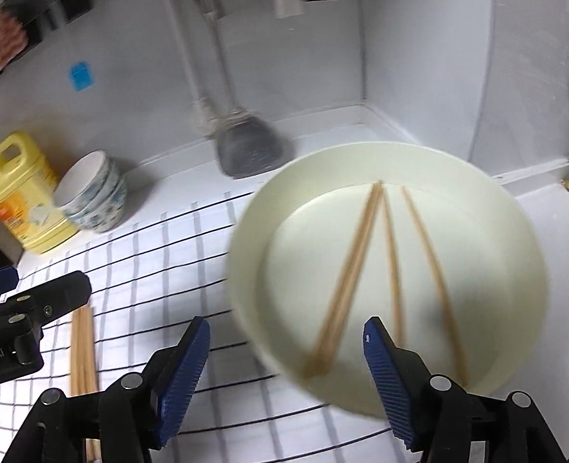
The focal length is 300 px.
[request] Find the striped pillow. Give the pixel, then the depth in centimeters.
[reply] Not in the image.
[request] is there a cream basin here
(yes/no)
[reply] Yes.
